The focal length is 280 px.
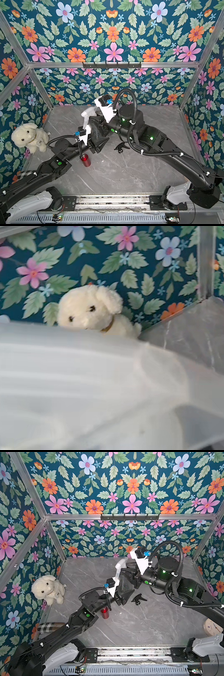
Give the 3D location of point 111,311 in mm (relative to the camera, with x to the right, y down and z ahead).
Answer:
(2, -60, 645)

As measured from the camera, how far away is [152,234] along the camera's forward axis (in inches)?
28.29

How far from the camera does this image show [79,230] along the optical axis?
0.623 meters

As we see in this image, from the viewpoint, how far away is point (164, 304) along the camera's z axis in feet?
2.907

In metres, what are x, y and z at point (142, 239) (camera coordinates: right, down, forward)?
(0.085, -0.248, 0.710)

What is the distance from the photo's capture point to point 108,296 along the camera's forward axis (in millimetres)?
630

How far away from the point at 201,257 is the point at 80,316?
0.443m

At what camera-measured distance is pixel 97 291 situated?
626 millimetres

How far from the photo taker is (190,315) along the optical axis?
798 mm

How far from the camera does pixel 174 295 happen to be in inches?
34.72

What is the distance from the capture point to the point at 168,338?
0.754 metres

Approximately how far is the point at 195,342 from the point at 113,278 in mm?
265

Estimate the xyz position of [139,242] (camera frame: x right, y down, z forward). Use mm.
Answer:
(77, -239, 716)

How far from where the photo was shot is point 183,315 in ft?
2.637
